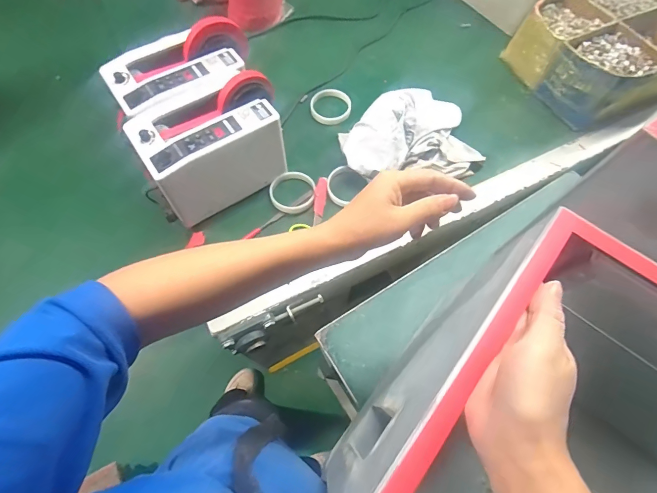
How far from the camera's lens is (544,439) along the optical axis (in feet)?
0.603

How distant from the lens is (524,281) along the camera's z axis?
0.270 meters

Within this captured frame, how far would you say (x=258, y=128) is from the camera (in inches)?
21.37

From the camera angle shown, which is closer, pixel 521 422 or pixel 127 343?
pixel 521 422

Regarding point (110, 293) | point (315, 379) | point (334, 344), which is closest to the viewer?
point (110, 293)

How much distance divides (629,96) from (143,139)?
2.831ft

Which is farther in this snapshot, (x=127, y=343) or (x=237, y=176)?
(x=237, y=176)

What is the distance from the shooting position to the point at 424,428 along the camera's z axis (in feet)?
0.753

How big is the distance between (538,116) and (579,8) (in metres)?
0.236

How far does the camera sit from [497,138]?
2.390ft

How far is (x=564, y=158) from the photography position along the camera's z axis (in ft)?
2.259

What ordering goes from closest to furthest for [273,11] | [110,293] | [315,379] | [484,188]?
[110,293] → [484,188] → [273,11] → [315,379]

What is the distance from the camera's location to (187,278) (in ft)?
0.903

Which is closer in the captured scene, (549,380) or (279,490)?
(549,380)

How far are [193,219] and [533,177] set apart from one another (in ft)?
2.074

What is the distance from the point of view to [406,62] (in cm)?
79.8

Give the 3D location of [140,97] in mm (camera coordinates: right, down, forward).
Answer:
(-300, -238, 563)

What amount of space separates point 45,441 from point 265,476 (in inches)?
9.90

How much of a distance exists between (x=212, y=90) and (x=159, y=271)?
1.393ft

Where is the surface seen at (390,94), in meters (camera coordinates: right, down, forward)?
(0.118, -0.291, 0.677)

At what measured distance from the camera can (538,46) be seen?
0.713m

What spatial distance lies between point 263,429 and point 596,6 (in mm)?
1008

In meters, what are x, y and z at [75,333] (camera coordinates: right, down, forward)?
(-0.166, 0.057, 0.232)
